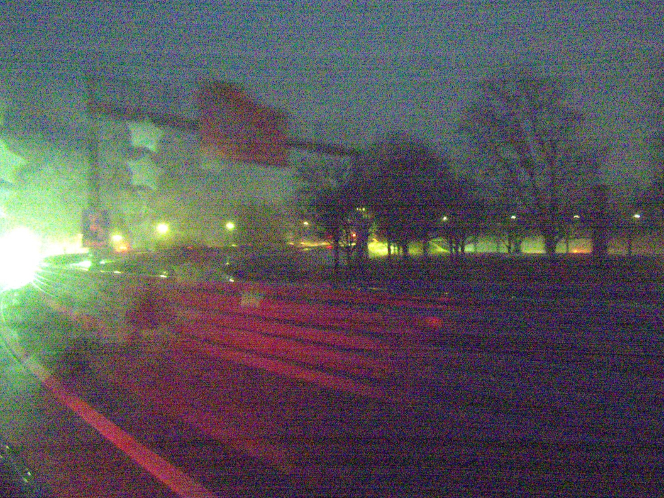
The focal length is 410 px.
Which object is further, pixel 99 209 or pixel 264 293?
pixel 99 209

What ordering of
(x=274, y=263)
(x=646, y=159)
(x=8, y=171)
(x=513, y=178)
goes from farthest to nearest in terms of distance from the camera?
(x=274, y=263) > (x=513, y=178) > (x=646, y=159) > (x=8, y=171)

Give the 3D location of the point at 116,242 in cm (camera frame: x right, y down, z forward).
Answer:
(-713, -22, 1377)

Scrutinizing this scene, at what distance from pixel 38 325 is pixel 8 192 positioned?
5945 millimetres

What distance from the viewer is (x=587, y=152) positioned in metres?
26.8

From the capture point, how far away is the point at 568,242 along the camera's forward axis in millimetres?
25929

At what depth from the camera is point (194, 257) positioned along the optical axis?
63498 mm

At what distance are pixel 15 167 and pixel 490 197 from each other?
38.2 m

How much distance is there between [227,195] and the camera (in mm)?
16692

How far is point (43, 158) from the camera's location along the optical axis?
41.3 feet

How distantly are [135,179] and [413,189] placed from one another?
16467mm

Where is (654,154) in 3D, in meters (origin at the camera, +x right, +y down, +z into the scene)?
(14.89, -4.23, 19.00)

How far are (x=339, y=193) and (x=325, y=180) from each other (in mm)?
1866

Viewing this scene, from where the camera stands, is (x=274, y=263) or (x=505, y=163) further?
(x=274, y=263)

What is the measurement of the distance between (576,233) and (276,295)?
2481 cm

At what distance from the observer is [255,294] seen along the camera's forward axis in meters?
8.35

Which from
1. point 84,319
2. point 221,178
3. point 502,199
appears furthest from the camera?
point 502,199

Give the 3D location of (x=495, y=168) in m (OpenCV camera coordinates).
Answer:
(14.20, -6.79, 35.78)

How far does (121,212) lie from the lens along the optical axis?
45.4 ft

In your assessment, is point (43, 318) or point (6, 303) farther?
point (6, 303)

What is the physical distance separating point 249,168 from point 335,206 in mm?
20615

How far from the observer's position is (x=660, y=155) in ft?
59.5

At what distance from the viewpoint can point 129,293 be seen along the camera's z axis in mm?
5716
